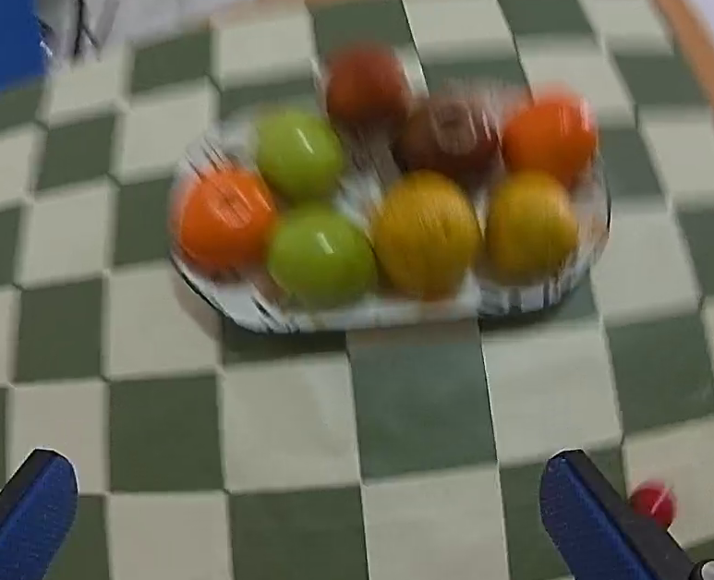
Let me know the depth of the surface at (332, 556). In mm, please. 290 mm from the camera.
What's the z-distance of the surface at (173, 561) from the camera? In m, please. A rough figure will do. Roughly 0.29 m from the viewpoint.
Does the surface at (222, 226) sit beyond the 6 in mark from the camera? Yep.
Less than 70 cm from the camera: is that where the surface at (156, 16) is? Nope.
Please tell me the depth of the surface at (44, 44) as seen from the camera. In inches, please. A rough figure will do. The surface at (44, 44) sits about 33 in away.
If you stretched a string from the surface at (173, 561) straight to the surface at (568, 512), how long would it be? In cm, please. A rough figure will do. approx 27 cm
